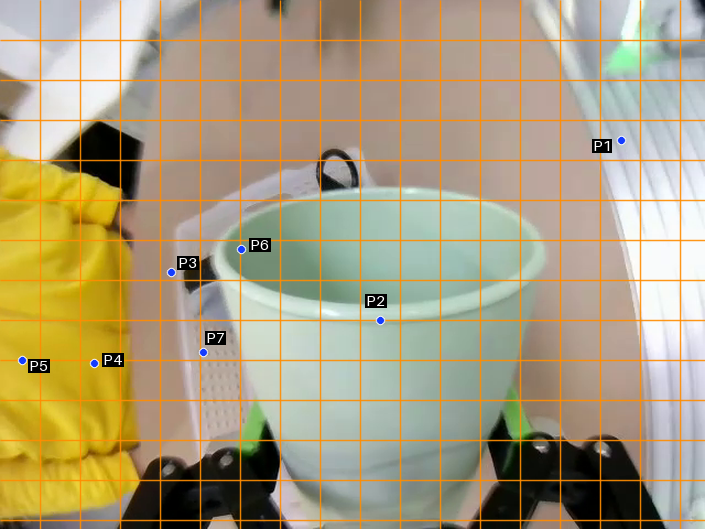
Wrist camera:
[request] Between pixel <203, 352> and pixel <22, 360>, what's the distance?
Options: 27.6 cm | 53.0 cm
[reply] 27.6 cm
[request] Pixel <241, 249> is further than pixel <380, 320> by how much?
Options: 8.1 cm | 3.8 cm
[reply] 3.8 cm
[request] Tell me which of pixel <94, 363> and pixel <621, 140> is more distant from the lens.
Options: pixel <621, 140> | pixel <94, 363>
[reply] pixel <94, 363>
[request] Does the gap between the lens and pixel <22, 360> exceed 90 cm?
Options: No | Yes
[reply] No
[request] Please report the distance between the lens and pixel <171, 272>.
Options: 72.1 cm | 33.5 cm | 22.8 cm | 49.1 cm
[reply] 49.1 cm
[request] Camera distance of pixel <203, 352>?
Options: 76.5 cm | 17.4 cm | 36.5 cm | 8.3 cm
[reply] 36.5 cm
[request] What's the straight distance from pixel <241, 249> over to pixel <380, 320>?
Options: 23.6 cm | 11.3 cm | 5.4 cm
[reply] 5.4 cm
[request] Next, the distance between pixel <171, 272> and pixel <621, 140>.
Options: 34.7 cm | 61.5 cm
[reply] 61.5 cm
